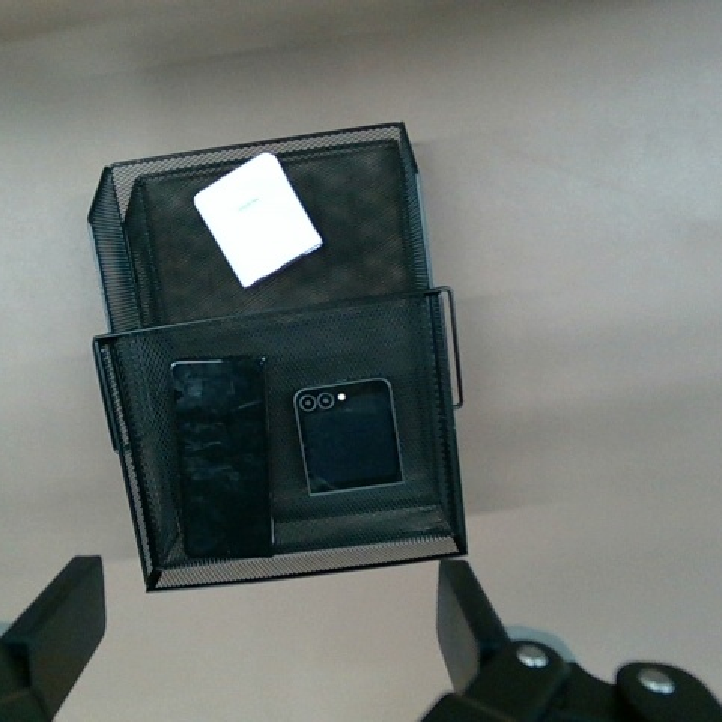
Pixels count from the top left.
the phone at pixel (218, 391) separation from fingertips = 27.7 centimetres
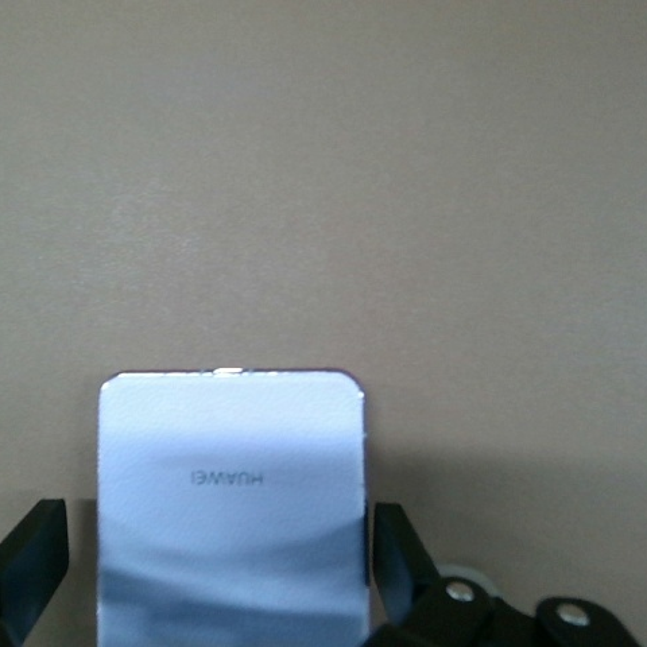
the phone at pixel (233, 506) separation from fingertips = 2.7 centimetres
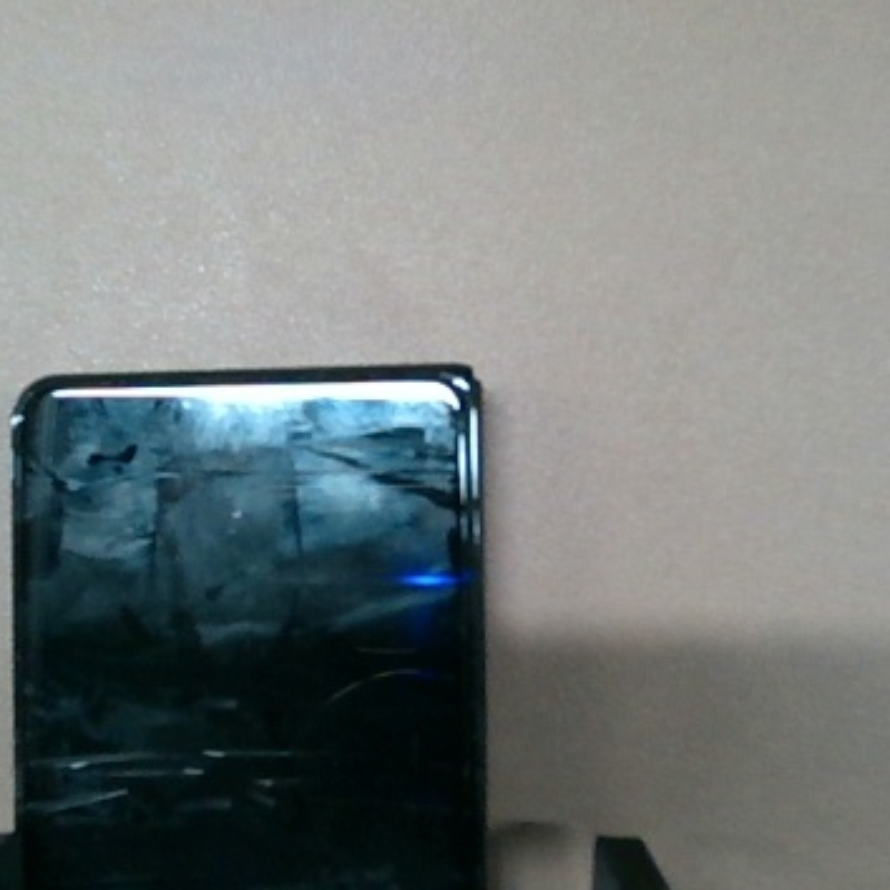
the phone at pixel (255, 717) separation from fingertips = 3.7 centimetres
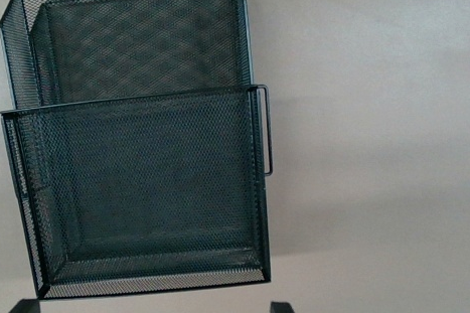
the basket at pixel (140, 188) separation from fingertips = 36.9 centimetres
